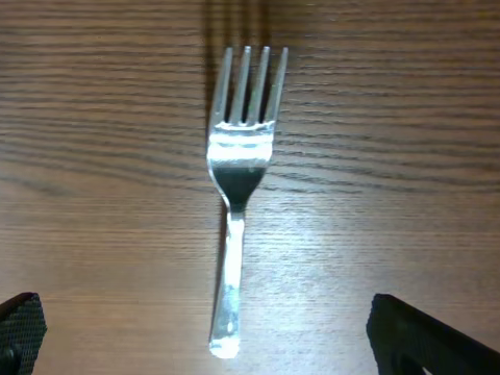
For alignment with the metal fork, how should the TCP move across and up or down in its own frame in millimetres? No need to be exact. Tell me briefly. It needs 15 mm to the right and 33 mm up.
